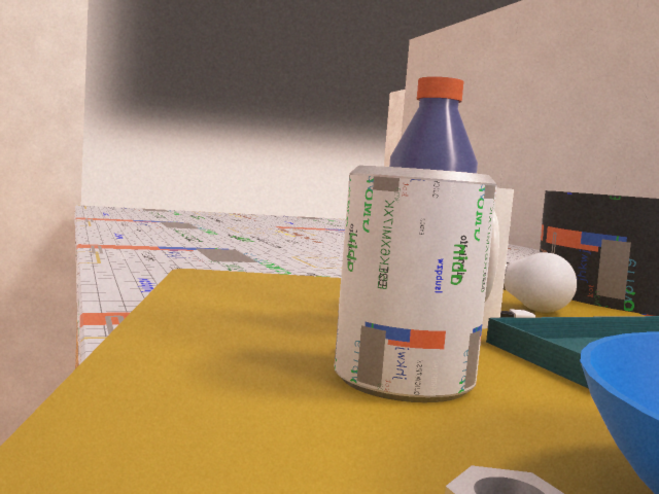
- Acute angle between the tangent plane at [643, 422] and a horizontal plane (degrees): 68
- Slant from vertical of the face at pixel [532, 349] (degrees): 0
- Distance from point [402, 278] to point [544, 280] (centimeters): 28.1
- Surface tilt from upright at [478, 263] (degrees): 0
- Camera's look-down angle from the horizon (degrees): 6
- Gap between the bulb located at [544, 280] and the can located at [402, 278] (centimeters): 20.6
